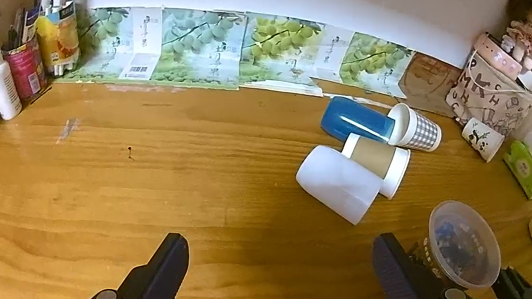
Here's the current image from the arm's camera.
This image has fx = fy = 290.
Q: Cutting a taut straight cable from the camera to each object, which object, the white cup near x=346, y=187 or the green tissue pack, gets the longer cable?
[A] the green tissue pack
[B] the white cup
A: [A]
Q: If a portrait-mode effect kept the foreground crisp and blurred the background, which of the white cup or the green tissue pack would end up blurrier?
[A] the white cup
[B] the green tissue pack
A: [B]
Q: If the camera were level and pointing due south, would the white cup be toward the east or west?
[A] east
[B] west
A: [B]
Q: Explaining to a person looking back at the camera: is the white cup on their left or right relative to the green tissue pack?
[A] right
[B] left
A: [A]
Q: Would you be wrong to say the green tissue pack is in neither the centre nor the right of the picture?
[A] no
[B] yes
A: [B]
